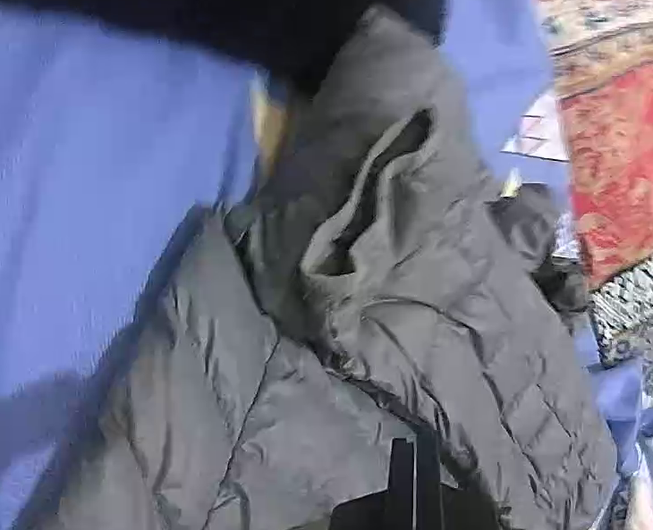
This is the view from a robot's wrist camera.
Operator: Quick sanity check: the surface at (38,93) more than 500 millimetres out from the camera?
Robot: Nope
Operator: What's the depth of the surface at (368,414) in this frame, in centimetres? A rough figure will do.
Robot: 28 centimetres
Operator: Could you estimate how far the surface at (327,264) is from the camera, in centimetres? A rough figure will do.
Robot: 23 centimetres
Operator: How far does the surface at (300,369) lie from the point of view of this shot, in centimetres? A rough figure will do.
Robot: 25 centimetres
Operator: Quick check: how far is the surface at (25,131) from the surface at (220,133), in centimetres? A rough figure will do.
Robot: 11 centimetres
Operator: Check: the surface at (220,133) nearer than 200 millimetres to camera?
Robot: Nope
